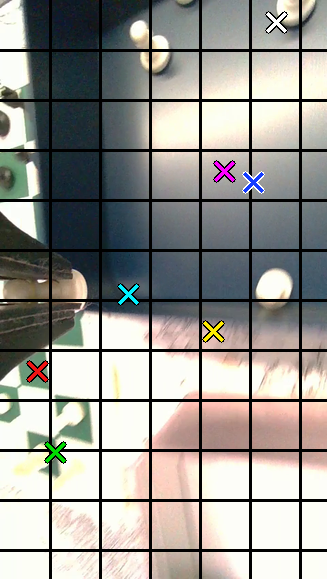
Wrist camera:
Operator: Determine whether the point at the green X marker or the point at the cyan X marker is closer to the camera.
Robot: The point at the cyan X marker.
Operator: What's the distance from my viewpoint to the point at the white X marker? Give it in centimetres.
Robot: I'd say 13.3 cm.
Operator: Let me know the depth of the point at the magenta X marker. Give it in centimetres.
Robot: Roughly 15.0 cm from the viewpoint.
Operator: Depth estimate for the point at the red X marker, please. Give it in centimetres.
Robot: Roughly 23.1 cm from the viewpoint.
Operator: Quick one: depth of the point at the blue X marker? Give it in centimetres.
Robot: Looks like 14.5 cm.
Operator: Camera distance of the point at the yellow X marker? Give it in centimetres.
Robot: About 16.6 cm from the camera.
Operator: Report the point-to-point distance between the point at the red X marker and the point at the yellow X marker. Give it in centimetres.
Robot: Approximately 14.9 cm.
